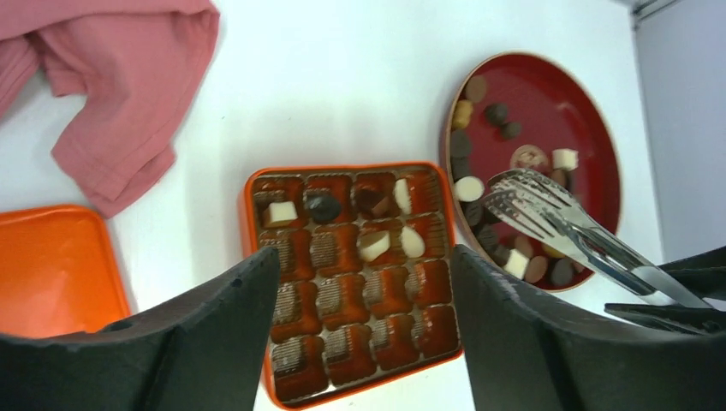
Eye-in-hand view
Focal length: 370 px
To bring the orange lid at 62,290 within the gripper's grasp, should the gripper travel toward the camera image's left side?
(a) no
(b) yes
b
If air were blown at the pink cloth at 121,51 from the photo's middle outward, which way would the pink cloth at 121,51 be pushed, left or right?
(a) left
(b) right
a
Sweeping right in the camera image, does the gripper travel away from or toward the orange lid at 62,290?
(a) toward
(b) away from
b
Turned upside down by a half turn, would the image show the pink cloth at 121,51 in its right half?
(a) no
(b) yes
b
